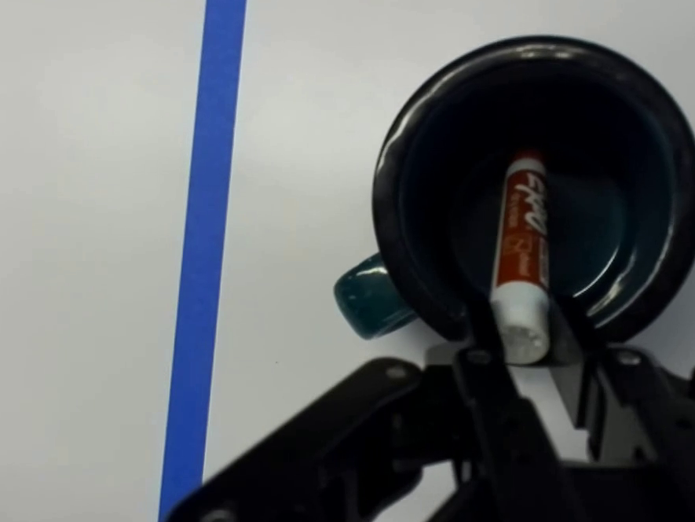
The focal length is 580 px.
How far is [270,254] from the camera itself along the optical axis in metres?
0.302

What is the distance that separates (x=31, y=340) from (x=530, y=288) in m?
0.298

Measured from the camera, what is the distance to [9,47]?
1.175ft

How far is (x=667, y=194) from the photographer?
0.164 m

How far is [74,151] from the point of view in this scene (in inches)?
13.46

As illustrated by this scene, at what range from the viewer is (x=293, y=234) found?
29.8cm

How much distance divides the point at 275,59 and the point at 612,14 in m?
0.165

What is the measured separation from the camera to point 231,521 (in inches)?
3.31

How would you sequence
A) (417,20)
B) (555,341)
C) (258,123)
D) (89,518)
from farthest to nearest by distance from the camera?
(89,518)
(258,123)
(417,20)
(555,341)

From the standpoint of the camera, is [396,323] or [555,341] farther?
[396,323]

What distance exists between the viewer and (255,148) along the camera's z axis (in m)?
0.306

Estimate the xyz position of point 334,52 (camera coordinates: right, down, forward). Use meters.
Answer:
(-0.006, -0.105, 0.294)

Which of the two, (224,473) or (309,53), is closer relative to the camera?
(224,473)

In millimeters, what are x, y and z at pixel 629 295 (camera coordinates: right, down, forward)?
(86, 11, 168)

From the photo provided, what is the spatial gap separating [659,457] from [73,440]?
0.331 m

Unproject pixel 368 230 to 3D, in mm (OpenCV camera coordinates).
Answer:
(11, -15, 286)

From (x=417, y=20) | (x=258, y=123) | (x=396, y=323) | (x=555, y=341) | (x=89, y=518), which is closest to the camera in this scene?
(x=555, y=341)

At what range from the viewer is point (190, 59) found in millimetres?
320

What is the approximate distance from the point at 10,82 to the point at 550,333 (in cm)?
34.2

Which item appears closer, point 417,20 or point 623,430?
point 623,430

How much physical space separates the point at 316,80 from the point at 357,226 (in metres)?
0.077

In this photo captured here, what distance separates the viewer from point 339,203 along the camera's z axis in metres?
0.291

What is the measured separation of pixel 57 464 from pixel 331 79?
0.260 m
